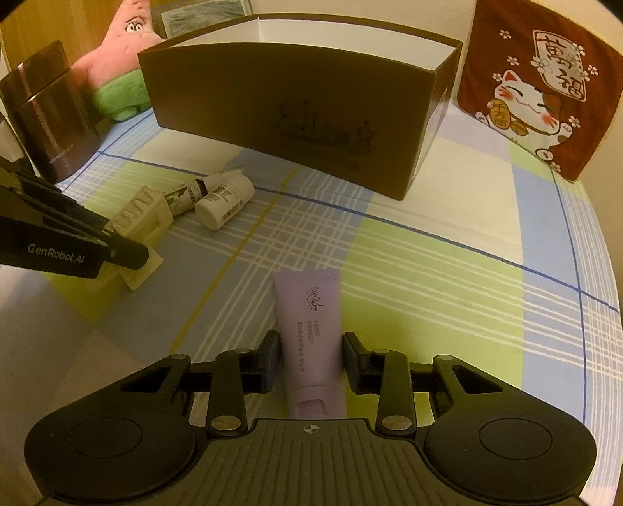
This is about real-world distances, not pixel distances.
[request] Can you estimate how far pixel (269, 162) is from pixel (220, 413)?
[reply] About 25.2 centimeters.
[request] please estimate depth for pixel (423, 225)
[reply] About 22.4 centimeters.
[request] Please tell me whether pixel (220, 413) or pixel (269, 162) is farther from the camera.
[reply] Pixel (269, 162).
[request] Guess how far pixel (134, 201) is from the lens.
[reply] About 18.2 centimeters.
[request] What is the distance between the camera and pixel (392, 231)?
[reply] About 22.1 centimeters.
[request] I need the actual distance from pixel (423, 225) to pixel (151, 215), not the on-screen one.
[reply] About 21.0 centimeters.
